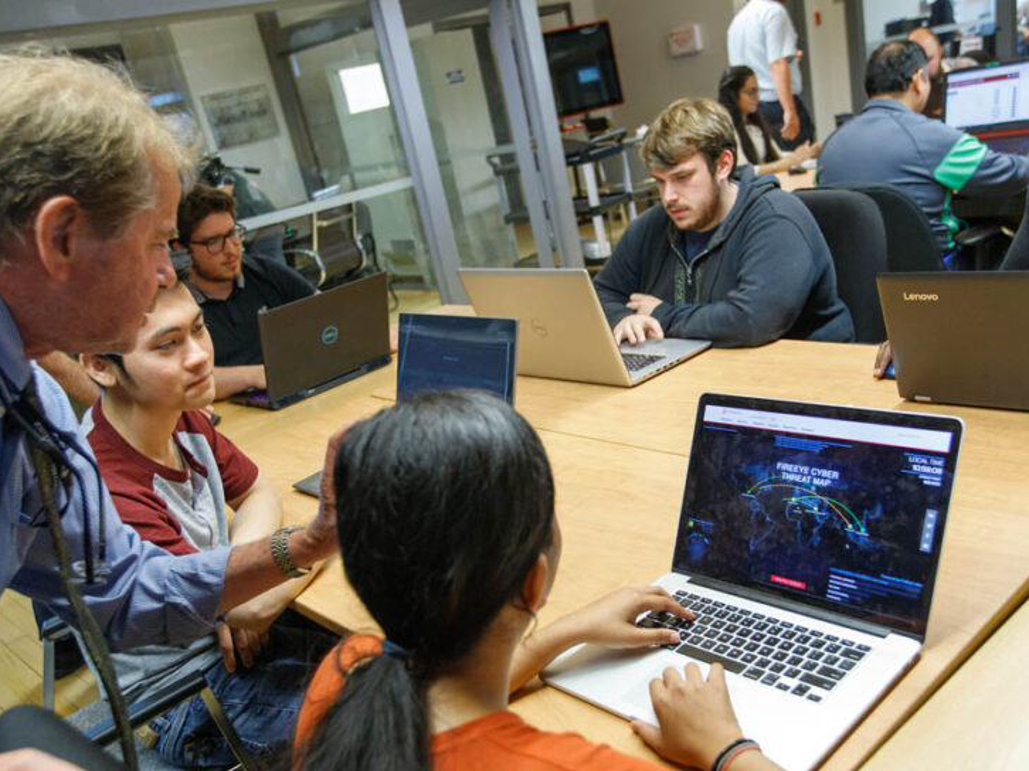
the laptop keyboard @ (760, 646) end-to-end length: 0.7 ft
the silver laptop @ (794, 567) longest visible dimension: 1.4 ft
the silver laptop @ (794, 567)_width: 1.0 ft
